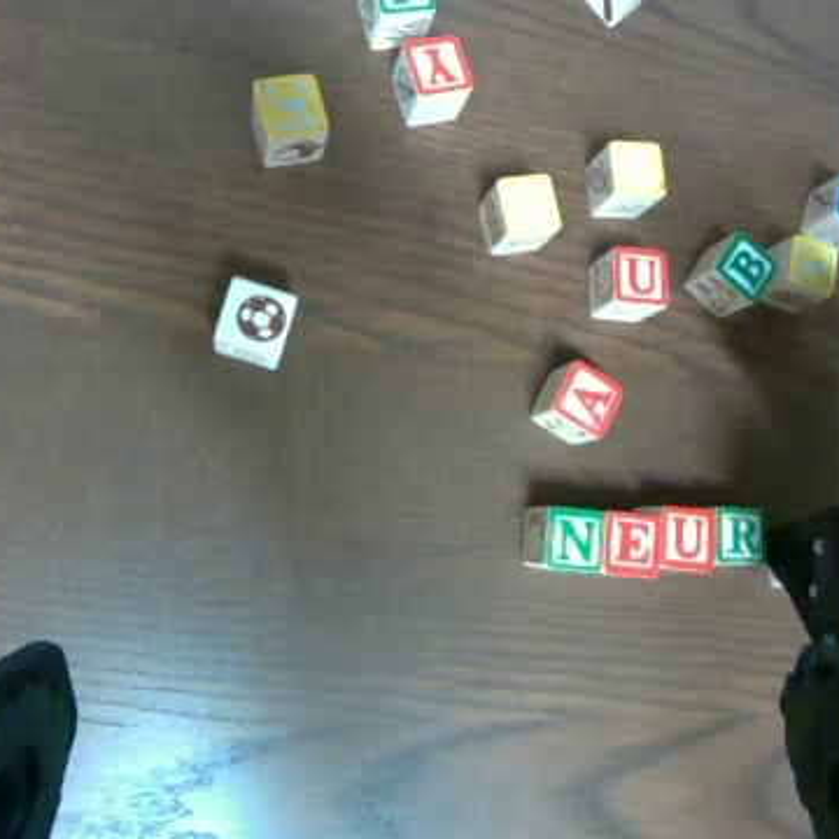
Say the yellow-faced cube at (290, 117) is blown leftward. Does it drift toward the middle or the edge of the image?
Answer: the edge
Swiping the yellow-faced cube at (290, 117) toward the gripper: right or left, from the camera's view?
Answer: right
Suppose a robot must pull the patterned cube at (632, 269), not push it, so it ends up further off-centre in the image. Which side of the patterned cube at (632, 269) should the gripper hold, left or right?
Answer: right
